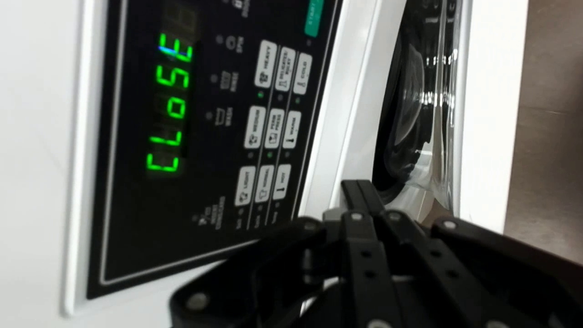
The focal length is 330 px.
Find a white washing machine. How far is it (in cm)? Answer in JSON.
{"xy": [43, 137], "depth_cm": 11.6}
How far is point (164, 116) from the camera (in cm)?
14.6
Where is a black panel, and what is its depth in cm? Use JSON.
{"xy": [141, 236], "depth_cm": 15.4}
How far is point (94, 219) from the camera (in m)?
0.137
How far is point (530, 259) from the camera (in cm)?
10.1
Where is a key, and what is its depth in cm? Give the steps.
Pixel: (273, 127)
Opposite edges: (271, 148), (278, 109)
Size in pixels = sqrt((278 - 271)^2 + (148 - 109)^2) = 40 px
Real size: about 2.4 cm
Distance = focal length * real size / size in pixels = 330 * 2.4 / 40 = 19.8 cm
